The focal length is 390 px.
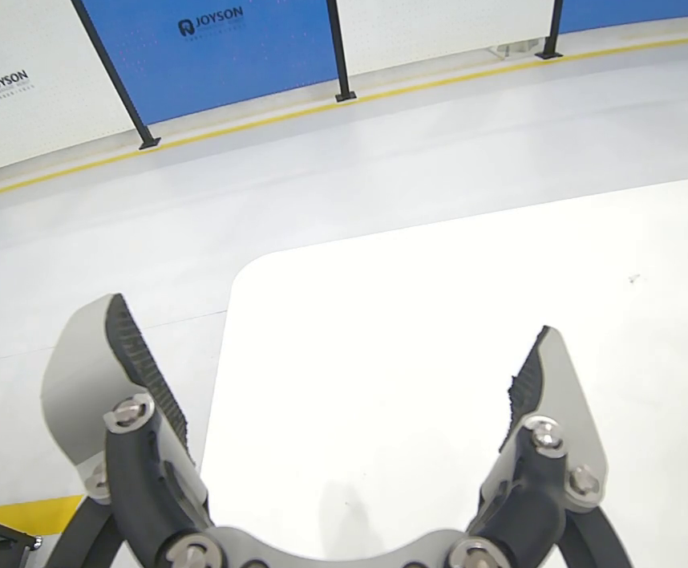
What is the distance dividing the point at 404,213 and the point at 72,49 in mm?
2314

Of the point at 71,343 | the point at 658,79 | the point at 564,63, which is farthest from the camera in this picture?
the point at 564,63

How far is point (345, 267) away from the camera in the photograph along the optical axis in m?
0.415

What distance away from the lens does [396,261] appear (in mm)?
410

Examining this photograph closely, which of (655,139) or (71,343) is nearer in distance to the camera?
(71,343)

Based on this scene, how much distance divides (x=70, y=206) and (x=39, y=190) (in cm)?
50.6

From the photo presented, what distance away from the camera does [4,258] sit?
188.7cm

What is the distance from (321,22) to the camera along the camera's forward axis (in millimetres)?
2499

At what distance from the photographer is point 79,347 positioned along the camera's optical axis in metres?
0.098

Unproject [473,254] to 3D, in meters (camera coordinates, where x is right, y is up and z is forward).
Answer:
(0.133, 0.030, 0.401)

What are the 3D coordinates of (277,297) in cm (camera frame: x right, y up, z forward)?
(-7.0, -1.4, 40.0)

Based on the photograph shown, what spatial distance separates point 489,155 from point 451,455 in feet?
6.205

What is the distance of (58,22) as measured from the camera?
2.192m

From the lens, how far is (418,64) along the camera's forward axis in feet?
9.112

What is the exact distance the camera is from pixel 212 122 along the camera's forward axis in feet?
9.011

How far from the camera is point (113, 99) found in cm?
250.6

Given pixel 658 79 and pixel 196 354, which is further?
pixel 658 79

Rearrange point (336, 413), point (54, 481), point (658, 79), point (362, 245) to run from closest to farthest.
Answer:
point (336, 413)
point (362, 245)
point (54, 481)
point (658, 79)

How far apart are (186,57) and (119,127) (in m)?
0.662

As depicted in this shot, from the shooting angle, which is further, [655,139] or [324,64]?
[324,64]

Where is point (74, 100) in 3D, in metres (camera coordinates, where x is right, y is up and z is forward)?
(-1.756, 1.198, 2.453)

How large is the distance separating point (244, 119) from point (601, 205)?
2687mm

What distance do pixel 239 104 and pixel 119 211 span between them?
122.1 centimetres
